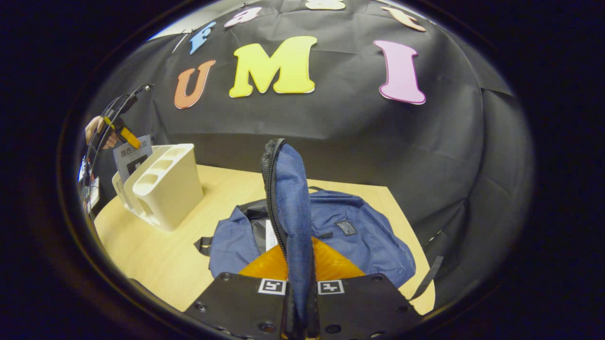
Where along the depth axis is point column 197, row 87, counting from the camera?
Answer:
550 millimeters
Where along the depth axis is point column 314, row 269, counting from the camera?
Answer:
86 millimeters
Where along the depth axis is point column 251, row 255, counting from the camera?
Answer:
230 millimeters
